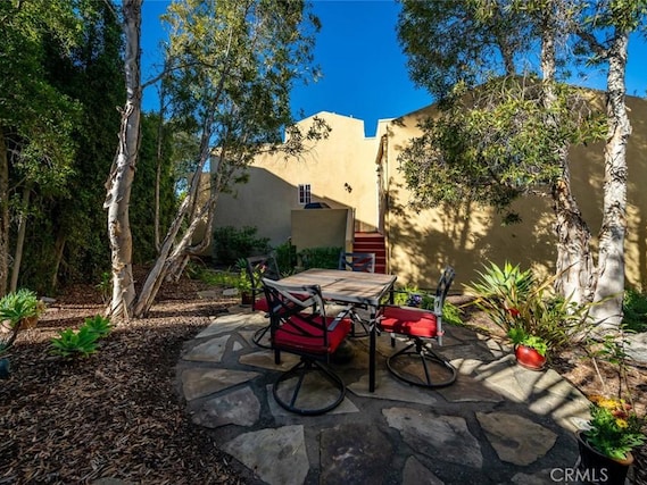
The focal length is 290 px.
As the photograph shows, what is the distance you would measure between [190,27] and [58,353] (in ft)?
16.7

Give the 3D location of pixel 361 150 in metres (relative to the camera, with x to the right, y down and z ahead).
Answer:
(1.60, -4.03, 12.81)

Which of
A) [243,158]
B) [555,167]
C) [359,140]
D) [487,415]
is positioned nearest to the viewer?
[487,415]

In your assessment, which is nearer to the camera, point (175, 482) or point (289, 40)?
point (175, 482)

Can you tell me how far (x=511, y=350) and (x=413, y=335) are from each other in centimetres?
174

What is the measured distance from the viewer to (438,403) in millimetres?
2427

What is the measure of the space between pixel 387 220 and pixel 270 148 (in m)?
3.23

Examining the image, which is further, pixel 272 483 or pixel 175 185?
pixel 175 185

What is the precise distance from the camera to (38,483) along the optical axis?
4.72ft

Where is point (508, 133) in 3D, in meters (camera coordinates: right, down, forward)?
(2.28, -1.35, 3.71)

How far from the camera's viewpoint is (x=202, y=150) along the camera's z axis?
483 cm

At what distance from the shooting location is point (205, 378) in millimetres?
2589

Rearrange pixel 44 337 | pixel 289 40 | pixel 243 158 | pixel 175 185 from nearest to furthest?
pixel 44 337, pixel 289 40, pixel 243 158, pixel 175 185

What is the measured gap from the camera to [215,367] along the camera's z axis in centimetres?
280

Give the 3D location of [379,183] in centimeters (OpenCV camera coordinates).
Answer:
(205, -222, 1102)

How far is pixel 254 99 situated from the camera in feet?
16.8

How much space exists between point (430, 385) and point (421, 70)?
503 centimetres

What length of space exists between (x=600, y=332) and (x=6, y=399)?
6108 mm

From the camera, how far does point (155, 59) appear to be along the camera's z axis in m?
4.86

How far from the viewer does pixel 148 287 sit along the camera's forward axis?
12.8ft

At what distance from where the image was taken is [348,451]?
1.87 metres

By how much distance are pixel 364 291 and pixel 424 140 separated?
383 cm
